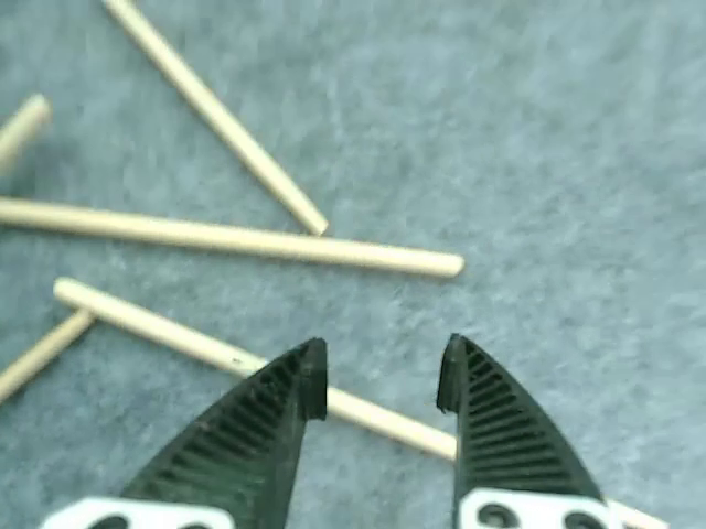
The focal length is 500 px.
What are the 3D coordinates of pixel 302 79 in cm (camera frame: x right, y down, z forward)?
(-1.9, -5.6, 15.1)

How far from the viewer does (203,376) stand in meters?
0.143

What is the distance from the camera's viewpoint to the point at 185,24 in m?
0.149

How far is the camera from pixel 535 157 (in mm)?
155

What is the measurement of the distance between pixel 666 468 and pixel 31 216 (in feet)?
0.649

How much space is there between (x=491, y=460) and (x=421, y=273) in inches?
2.75

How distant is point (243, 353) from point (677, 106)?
155 millimetres

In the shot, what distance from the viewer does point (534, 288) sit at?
0.151m

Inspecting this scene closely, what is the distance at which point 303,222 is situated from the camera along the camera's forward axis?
0.477 ft

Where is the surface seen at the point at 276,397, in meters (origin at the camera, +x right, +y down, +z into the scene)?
(-0.019, 0.027, 0.103)

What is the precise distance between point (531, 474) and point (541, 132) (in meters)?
0.108

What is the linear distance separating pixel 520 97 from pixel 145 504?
0.474 ft

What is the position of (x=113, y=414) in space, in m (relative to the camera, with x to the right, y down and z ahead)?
(-0.071, 0.042, 0.140)

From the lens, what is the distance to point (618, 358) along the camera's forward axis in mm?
151

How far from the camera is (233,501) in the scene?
79 millimetres

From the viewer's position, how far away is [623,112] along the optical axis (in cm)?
15.8

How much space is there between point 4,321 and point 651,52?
212 mm

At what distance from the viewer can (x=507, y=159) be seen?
154mm
